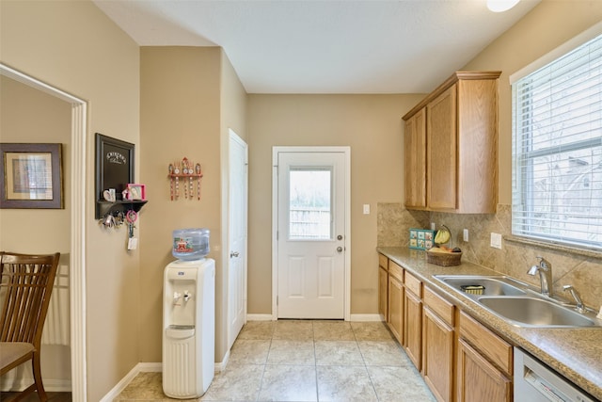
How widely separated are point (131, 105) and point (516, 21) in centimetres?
297

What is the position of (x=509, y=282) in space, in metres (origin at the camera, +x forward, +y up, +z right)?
(1.83, -0.56, 1.43)

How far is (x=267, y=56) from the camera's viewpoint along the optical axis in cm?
239

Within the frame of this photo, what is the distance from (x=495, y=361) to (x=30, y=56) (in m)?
2.75

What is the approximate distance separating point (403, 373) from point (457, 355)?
0.84m

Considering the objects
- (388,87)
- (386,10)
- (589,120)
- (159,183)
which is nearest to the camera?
(589,120)

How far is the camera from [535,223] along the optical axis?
177cm

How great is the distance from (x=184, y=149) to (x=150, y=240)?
819 millimetres

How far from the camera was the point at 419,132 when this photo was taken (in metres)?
2.76

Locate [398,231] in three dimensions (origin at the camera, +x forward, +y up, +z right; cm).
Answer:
(321, -36, 117)

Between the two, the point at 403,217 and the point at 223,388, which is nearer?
the point at 223,388

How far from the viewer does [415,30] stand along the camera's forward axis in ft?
6.64

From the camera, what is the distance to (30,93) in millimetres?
1929

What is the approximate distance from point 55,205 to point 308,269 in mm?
2420

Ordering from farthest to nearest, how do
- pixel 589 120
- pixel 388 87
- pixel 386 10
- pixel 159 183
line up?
pixel 388 87 → pixel 159 183 → pixel 386 10 → pixel 589 120

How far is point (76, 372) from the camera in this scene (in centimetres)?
172

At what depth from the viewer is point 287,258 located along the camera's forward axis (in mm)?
3238

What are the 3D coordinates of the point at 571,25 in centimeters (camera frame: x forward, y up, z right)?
(152, 100, 154)

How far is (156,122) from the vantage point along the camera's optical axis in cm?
224

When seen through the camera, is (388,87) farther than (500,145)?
Yes

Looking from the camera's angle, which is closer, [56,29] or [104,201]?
[56,29]

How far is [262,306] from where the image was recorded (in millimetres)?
3225

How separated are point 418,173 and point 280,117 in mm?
1707
